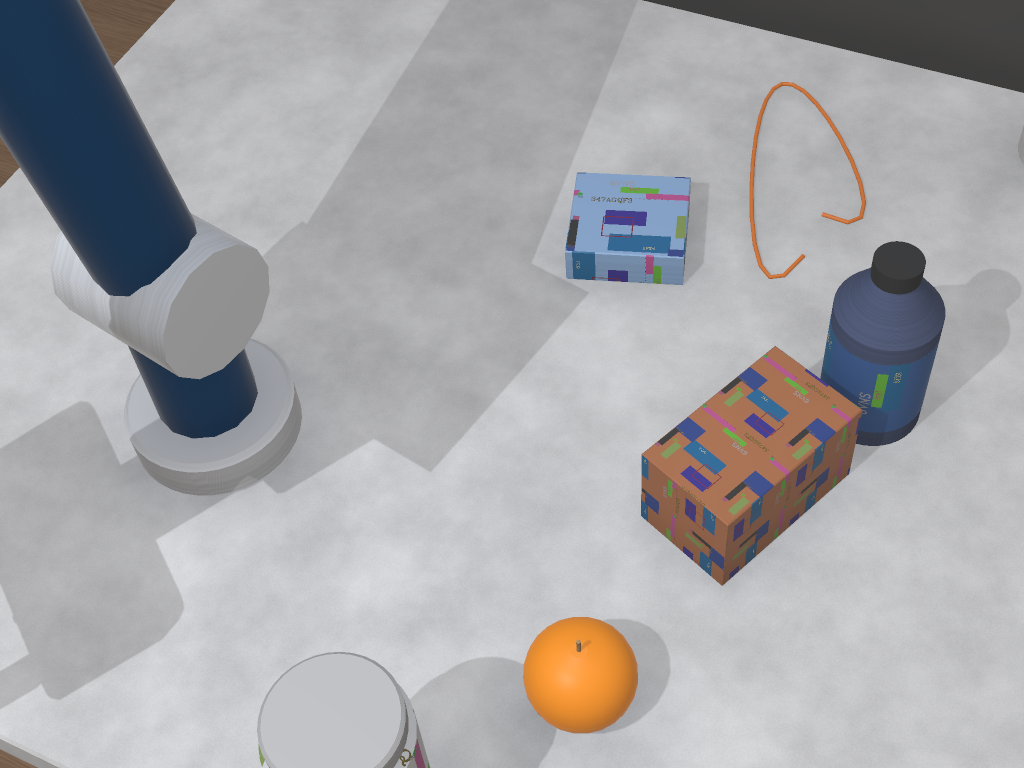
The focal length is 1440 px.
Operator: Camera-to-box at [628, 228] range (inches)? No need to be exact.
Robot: About 40 inches from the camera.
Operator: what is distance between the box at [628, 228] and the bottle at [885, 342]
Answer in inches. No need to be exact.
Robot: Somewhere around 9 inches.
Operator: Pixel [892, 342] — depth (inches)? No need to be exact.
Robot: It's about 34 inches away.
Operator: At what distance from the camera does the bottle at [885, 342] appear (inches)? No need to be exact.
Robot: It's roughly 34 inches from the lens.
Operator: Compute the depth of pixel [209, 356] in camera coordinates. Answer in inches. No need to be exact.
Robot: Depth: 33 inches.
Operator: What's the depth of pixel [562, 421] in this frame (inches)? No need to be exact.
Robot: Depth: 38 inches.
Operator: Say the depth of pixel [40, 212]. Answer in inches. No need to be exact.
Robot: It's 44 inches away.
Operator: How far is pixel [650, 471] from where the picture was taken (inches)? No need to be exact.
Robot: It's 34 inches away.
